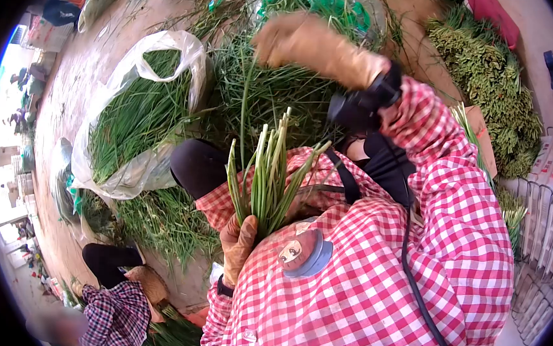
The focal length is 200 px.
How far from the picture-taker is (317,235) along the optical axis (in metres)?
0.238

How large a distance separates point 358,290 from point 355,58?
219 millimetres

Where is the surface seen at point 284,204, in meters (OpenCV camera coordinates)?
(0.011, 0.045, 0.283)

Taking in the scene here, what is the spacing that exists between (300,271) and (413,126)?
20.8 cm

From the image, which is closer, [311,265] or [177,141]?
[311,265]

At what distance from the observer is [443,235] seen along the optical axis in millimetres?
133

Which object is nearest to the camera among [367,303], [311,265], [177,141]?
[367,303]

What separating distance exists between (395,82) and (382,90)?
20 mm

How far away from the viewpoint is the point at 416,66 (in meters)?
0.628

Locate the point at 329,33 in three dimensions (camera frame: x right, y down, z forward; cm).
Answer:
(5.2, -14.3, 16.4)

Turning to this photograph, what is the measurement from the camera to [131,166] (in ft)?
1.770

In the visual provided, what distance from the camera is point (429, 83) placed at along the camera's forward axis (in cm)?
62.5

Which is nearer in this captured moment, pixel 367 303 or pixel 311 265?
pixel 367 303

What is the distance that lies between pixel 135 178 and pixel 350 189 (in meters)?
0.643

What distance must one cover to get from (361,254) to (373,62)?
7.60 inches

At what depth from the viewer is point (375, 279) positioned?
0.136 metres

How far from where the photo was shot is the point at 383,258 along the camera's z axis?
0.484ft

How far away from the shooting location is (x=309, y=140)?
1.997 feet

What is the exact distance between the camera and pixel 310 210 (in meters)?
0.331

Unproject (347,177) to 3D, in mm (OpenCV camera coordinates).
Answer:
(128, 9, 347)

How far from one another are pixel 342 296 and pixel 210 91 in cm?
79.4

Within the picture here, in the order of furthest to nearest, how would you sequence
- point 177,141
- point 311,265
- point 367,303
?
point 177,141 → point 311,265 → point 367,303
